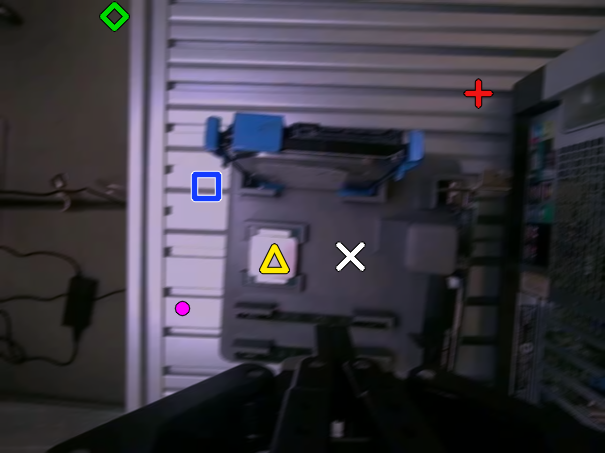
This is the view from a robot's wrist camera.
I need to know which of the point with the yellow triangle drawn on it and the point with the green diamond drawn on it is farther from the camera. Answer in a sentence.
That would be the point with the green diamond drawn on it.
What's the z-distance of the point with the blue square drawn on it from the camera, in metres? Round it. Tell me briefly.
0.36 meters from the camera.
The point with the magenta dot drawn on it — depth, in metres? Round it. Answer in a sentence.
The point with the magenta dot drawn on it sits about 0.36 meters away.
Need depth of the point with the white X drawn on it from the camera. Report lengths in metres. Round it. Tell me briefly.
0.35 meters, roughly.
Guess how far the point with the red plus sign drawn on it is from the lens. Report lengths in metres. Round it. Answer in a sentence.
Its depth is about 0.35 meters.
